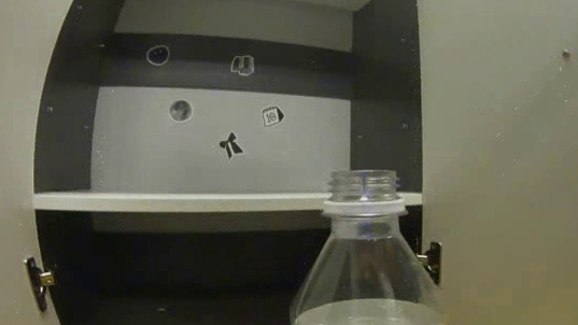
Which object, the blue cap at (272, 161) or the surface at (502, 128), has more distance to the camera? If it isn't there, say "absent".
absent
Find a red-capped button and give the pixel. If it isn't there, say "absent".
absent
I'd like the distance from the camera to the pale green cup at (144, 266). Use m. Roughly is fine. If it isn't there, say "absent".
absent
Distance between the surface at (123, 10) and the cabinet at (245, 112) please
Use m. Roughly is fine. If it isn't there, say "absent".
0.33 metres
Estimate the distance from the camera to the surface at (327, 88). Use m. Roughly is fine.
0.65 metres
